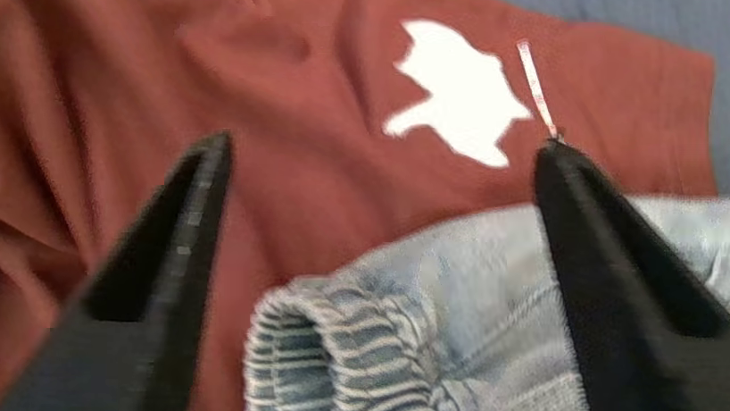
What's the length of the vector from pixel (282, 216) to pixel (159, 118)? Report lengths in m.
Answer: About 0.060 metres.
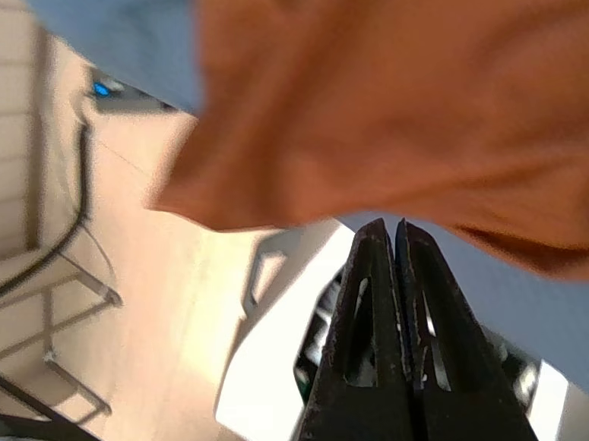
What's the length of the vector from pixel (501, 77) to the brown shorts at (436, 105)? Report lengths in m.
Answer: About 0.026 metres.
